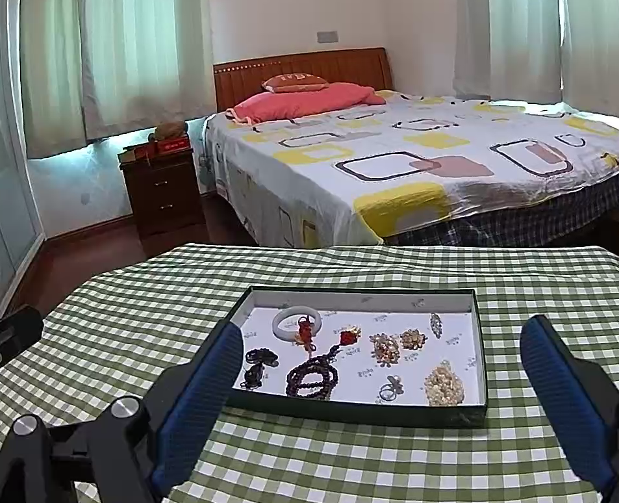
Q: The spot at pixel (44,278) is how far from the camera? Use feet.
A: 6.5
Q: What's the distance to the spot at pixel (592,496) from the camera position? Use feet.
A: 0.8
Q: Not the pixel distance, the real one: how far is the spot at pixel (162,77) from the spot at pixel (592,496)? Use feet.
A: 8.9
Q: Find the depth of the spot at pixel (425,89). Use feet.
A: 8.4
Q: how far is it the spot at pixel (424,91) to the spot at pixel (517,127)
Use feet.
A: 4.6
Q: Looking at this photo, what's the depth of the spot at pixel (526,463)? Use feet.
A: 0.9
